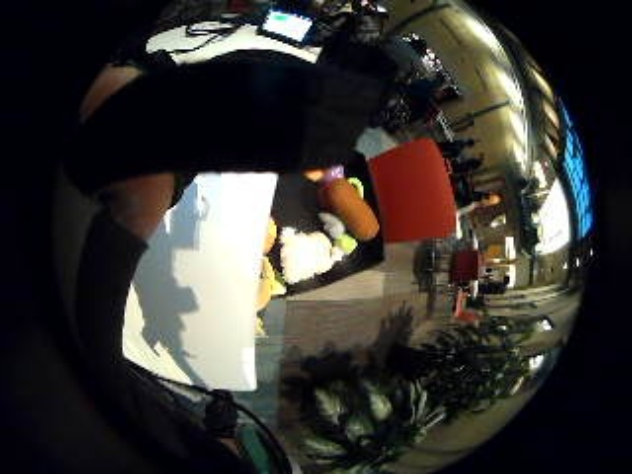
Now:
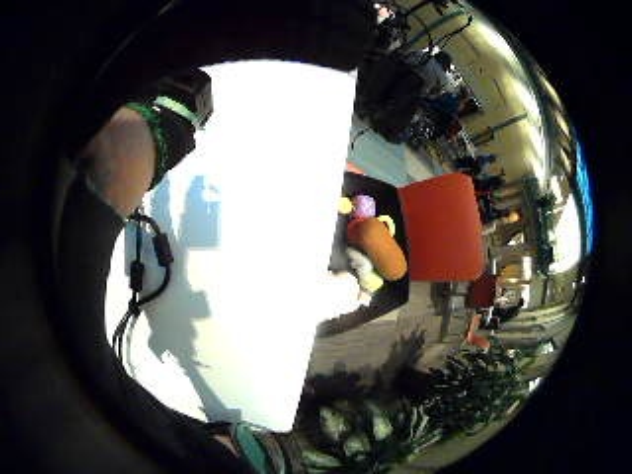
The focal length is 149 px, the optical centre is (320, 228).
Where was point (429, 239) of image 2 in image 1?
[400, 203]
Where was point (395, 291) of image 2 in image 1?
[369, 251]
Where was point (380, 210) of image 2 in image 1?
[348, 174]
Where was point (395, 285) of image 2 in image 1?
[369, 245]
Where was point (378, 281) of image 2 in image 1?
[351, 243]
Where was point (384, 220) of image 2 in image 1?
[352, 182]
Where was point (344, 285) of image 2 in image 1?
[316, 243]
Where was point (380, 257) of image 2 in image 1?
[349, 216]
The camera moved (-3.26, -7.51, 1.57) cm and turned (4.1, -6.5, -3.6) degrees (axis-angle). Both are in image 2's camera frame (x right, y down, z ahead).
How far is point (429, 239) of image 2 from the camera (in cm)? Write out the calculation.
Match in image 1: (400, 203)
Lens distortion: too large to triangulate
Depth ≈ 43.6 cm
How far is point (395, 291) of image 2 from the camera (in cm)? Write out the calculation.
Match in image 1: (369, 251)
Lens distortion: too large to triangulate
Depth ≈ 43.0 cm
